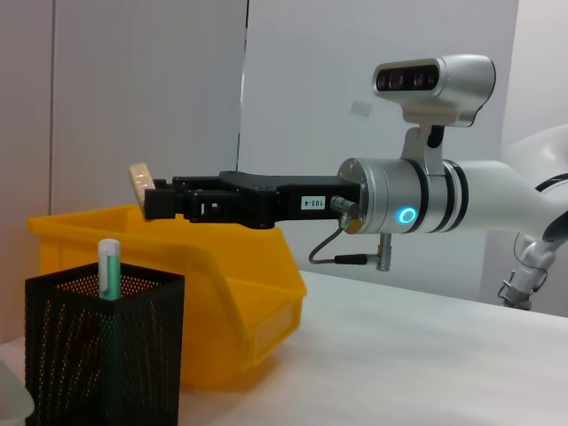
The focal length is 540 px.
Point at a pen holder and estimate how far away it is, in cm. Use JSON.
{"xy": [103, 358], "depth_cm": 31.8}
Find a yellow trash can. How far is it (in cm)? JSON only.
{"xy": [245, 288], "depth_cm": 54.3}
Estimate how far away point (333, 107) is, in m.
0.846
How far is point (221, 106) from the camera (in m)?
0.829
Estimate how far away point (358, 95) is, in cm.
83.2
